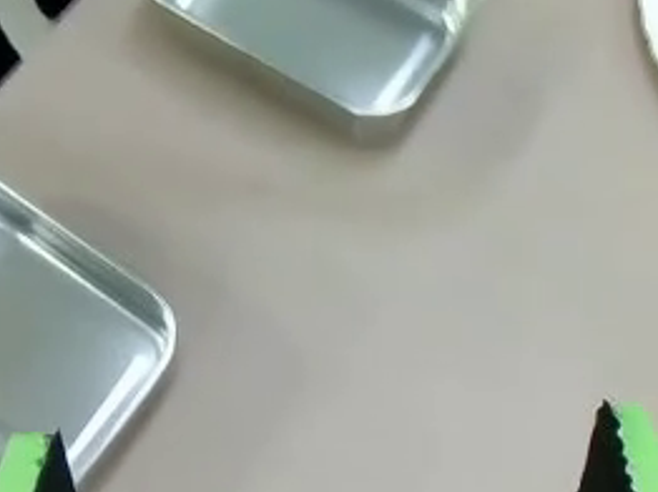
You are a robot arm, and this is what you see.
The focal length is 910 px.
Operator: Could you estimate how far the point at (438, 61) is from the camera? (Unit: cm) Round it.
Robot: 51 cm
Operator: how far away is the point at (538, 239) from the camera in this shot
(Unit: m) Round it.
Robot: 0.51 m
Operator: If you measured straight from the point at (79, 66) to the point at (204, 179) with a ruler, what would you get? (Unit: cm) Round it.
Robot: 11 cm
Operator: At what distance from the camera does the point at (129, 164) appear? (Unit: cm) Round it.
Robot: 52 cm
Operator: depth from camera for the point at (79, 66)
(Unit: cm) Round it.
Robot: 55 cm
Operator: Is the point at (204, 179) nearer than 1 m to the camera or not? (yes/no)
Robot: yes
